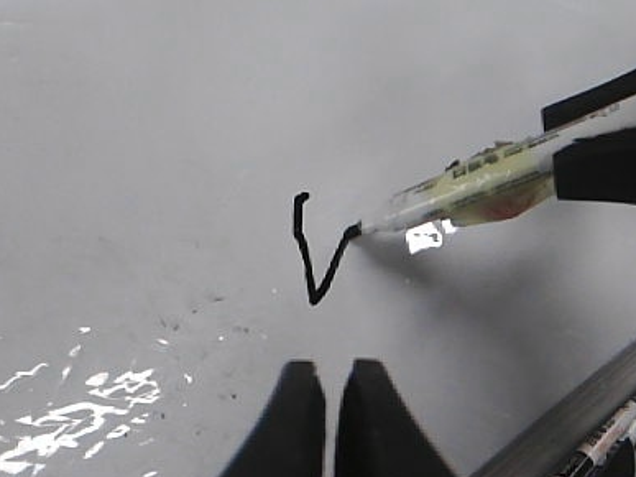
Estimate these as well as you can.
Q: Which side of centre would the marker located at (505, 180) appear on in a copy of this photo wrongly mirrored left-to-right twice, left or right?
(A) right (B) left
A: A
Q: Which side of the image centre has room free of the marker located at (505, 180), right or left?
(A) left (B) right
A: A
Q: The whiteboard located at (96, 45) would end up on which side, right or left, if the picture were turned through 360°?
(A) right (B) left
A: B
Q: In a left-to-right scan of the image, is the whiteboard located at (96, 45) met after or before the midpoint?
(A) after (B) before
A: B
